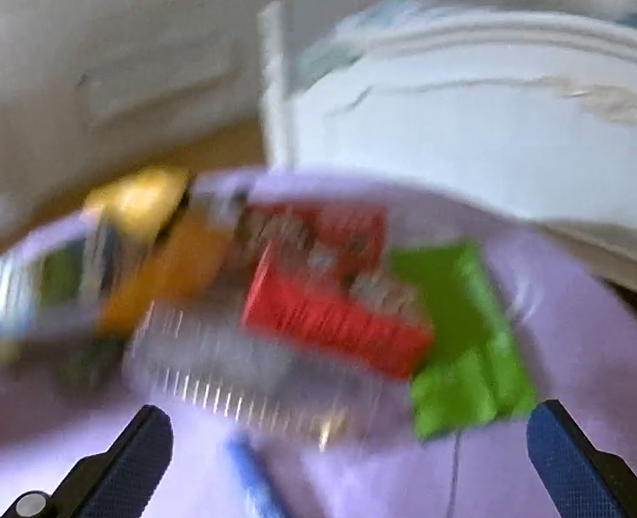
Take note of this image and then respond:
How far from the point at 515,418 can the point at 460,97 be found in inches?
36.09

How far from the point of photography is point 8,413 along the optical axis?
0.750 feet

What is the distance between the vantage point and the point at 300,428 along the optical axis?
207 millimetres

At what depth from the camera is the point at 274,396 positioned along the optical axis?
22.3 cm

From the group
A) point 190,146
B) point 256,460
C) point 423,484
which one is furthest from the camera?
point 190,146

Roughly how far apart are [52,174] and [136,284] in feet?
6.687

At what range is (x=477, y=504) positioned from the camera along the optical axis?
156 mm

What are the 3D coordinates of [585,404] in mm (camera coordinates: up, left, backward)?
(-71, -132, -183)

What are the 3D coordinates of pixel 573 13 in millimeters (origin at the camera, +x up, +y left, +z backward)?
(1592, -1563, -2143)

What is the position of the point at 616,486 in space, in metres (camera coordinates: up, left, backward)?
(-0.043, -0.057, -0.062)

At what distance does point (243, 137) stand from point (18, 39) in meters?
1.492

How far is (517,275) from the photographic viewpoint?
27.4cm

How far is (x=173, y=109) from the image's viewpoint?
223.2cm

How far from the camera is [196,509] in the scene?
6.82 inches

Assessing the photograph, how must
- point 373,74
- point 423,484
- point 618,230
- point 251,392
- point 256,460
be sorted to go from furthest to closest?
point 373,74 → point 618,230 → point 251,392 → point 256,460 → point 423,484

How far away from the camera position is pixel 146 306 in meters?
0.233

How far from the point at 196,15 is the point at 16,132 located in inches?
44.97

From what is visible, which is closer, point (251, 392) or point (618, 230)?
point (251, 392)

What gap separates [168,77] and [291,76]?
3.951 ft

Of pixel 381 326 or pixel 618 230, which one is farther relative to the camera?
pixel 618 230

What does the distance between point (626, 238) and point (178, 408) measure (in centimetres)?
97.8

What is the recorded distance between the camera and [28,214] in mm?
1786

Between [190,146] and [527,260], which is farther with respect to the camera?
[190,146]
